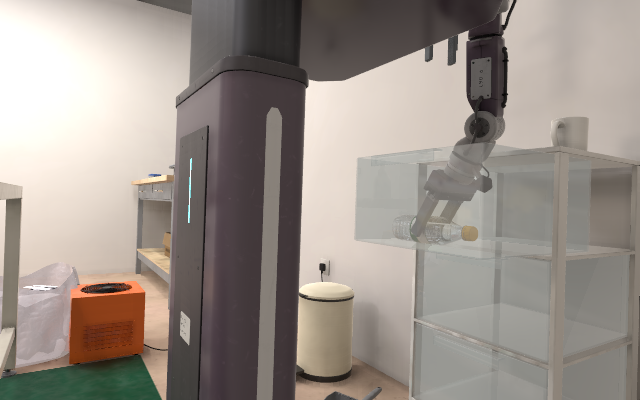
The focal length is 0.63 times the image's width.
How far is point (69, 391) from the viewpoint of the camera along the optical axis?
1557 millimetres

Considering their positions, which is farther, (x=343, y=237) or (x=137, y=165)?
(x=137, y=165)

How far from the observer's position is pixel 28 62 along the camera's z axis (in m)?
3.594

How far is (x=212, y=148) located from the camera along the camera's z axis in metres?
0.451

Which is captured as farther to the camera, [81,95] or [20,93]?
[81,95]

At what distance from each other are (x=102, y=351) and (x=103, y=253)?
2.361 m

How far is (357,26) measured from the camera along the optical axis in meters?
0.592

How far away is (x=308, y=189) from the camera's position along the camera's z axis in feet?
7.975

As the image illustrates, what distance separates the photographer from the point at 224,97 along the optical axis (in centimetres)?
43.0

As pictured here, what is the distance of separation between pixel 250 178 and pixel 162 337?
207.3cm

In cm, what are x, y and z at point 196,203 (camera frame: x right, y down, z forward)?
(-14.8, 0.4, 49.0)

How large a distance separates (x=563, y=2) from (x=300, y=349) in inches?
61.96

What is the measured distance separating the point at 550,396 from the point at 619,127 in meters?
0.723

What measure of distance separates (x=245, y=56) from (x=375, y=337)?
1686mm

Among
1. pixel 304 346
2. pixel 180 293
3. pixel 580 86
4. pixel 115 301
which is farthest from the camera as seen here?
pixel 115 301

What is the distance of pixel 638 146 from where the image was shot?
1.041 m

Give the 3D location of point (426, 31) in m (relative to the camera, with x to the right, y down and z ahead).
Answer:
(0.157, -0.248, 0.601)

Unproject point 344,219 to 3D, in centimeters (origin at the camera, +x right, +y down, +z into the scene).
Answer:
(12.7, 10.1, 211.2)

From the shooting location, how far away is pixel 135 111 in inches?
159.87

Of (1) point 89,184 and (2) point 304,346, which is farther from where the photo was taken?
(1) point 89,184

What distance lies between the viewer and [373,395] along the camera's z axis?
4.895 feet

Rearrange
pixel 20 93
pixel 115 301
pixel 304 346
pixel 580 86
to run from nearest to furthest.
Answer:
1. pixel 580 86
2. pixel 304 346
3. pixel 115 301
4. pixel 20 93

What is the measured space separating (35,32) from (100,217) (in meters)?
1.730
